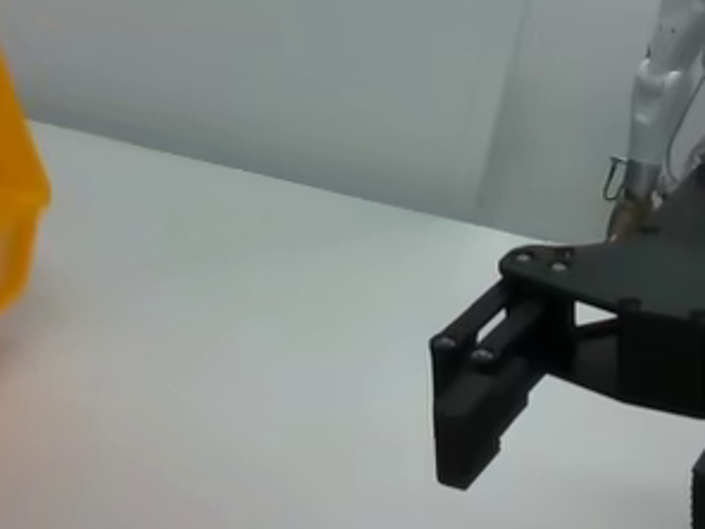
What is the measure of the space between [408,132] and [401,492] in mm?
370

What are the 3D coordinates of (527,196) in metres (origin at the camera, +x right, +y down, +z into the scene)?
(0.327, -0.128, 2.737)

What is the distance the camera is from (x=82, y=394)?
497mm

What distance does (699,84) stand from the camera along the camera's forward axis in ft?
7.135

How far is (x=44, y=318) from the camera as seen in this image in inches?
21.75

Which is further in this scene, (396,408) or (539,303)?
(396,408)

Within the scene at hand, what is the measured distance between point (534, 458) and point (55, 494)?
17.9 cm

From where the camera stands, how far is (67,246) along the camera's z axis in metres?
0.632

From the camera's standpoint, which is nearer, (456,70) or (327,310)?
(327,310)

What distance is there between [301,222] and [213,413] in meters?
0.245

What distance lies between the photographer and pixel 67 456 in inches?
17.88

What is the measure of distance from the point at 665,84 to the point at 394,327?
175.4cm

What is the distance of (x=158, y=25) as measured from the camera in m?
0.822

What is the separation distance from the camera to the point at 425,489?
0.485m

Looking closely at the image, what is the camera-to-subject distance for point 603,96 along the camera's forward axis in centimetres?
265.9

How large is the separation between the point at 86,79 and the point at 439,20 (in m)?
0.209

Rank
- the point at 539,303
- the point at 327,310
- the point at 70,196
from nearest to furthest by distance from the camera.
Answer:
the point at 539,303, the point at 327,310, the point at 70,196

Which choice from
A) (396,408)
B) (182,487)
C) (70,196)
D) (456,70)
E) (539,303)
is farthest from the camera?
(456,70)

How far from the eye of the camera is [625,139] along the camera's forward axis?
8.761 ft

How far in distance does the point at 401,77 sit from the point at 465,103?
1.52 inches

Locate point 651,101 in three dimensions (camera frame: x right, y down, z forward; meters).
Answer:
(0.471, -0.259, 2.319)

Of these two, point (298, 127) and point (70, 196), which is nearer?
point (70, 196)

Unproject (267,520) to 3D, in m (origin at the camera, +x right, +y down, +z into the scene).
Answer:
(-0.026, 0.077, 0.442)
